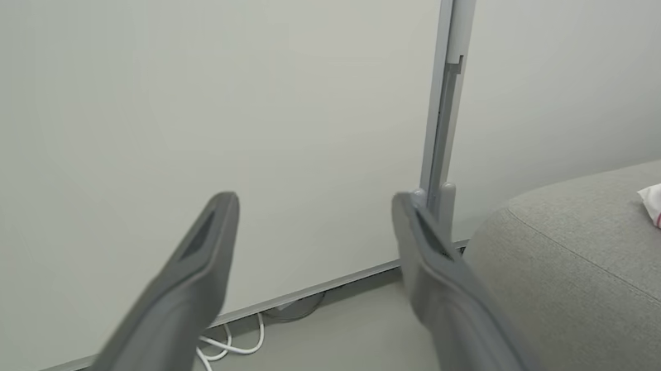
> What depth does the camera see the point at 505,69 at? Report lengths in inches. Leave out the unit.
31.7
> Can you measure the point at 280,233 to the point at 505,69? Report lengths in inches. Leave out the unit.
21.6
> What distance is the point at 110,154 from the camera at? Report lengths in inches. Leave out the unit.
21.2
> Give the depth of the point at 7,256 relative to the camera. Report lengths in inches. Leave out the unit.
20.8
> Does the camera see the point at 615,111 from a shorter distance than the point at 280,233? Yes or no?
No.
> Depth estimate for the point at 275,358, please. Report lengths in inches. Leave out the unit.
29.1
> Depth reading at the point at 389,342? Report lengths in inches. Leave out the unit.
30.6
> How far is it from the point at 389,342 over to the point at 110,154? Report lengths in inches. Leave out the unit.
23.0
